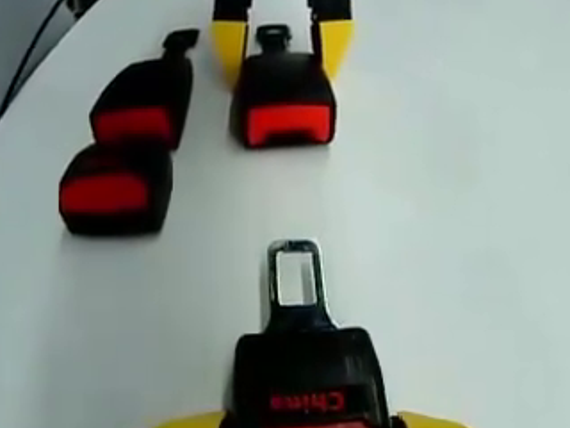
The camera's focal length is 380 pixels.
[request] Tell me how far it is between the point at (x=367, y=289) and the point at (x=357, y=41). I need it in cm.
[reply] 22.9 centimeters.
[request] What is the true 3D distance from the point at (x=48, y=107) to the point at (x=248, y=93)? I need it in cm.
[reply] 17.1 centimeters.
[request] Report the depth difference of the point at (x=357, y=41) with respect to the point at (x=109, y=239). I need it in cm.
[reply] 12.4 centimeters.
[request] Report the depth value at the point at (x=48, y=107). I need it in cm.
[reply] 24.4 centimeters.
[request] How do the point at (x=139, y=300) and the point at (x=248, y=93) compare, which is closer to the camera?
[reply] The point at (x=139, y=300).
